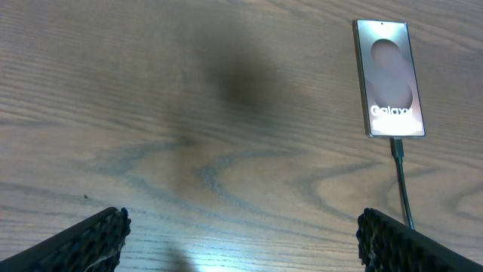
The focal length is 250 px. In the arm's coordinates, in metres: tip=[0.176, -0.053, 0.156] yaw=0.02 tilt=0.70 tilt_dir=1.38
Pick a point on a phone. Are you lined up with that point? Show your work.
Phone: pixel (389, 93)
Going straight down, the gripper lands at: (213, 204)
Offset right in the image ≈ 0.215 m
Offset up in the image ≈ 0.135 m
Image right, in the arm's axes = (cos(yaw), sin(yaw)) = (cos(0.02), sin(0.02)) = (1.000, 0.020)
Image up, in the arm's axes = (-sin(yaw), cos(yaw)) = (-0.020, 1.000)
Move = offset right × image right + offset up × image up = 0.215 × (1.000, 0.020) + 0.135 × (-0.020, 1.000) = (0.212, 0.139) m
New position = tip + move = (0.176, -0.053) + (0.212, 0.139) = (0.388, 0.086) m
Distance to move = √(0.212² + 0.139²) = 0.254 m
Lined up (within 0.02 m)? 0.254 ≥ 0.02, so no
